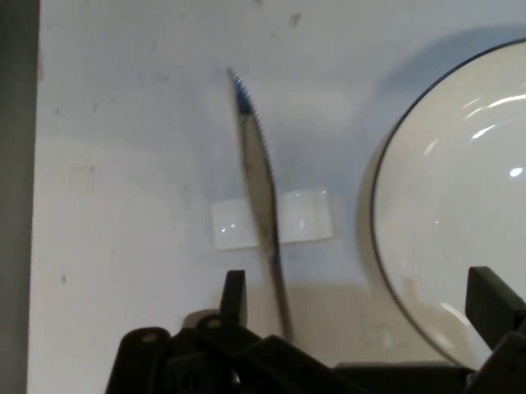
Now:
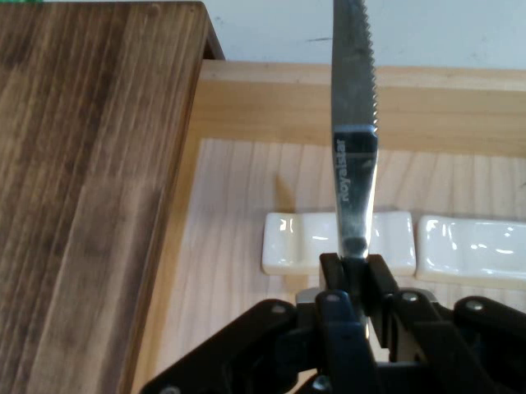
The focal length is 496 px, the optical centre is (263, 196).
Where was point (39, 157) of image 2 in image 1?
out of view
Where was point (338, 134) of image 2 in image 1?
moved
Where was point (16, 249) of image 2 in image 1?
out of view
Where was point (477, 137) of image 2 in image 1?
out of view
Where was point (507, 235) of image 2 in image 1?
out of view
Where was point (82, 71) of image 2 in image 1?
out of view
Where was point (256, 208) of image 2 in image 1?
out of view
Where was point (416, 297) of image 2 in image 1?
on the gripper
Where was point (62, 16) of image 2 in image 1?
out of view
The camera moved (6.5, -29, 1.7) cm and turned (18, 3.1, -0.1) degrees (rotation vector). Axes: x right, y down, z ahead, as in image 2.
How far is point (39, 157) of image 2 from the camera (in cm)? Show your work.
In image 1: out of view, so can't triangulate
Estimated depth ~ 30.2 cm
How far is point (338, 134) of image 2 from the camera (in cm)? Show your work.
In image 1: it moved, so can't triangulate
Estimated depth ~ 16.7 cm
